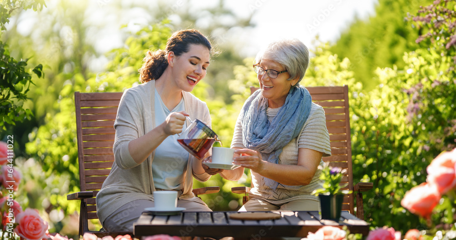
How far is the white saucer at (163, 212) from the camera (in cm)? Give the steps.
Edge pixels: (144, 210), (186, 209)
Physical span ≈ 15.3 cm
Span in the image = √((186 - 144)² + (210 - 209)²) = 42 px
Focal length ≈ 1180 px
Distance from the camera = focal length · physical span / span in the image = 1180 · 15.3 / 42 = 429.9 cm
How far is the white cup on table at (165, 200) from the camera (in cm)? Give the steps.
Edge pixels: (153, 200), (177, 200)
Physical span ≈ 8.8 cm
Span in the image = 177 - 153 = 24 px
Distance from the camera = focal length · physical span / span in the image = 1180 · 8.8 / 24 = 432.7 cm
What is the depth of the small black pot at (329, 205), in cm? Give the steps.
Edge pixels: (335, 194), (335, 221)
Physical span ≈ 9.9 cm
Span in the image = 221 - 194 = 27 px
Distance from the camera = focal length · physical span / span in the image = 1180 · 9.9 / 27 = 432.7 cm
